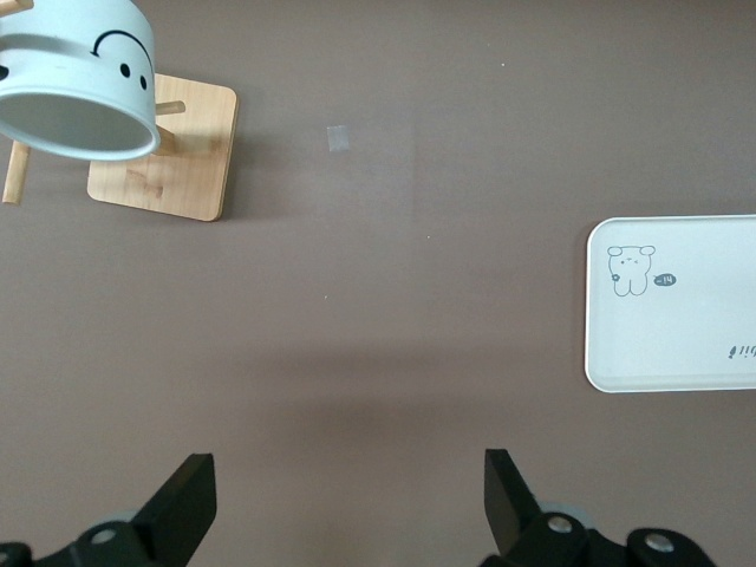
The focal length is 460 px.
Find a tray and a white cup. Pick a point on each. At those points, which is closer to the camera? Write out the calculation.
Tray: at (670, 289), depth ≈ 57.0 cm
White cup: at (77, 58), depth ≈ 26.8 cm
Comparison: 26.8 < 57.0
Answer: white cup
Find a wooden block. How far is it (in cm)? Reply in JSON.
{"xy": [182, 183], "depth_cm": 54.8}
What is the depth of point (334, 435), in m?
0.588
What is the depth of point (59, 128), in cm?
31.6
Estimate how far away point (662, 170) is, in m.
0.557
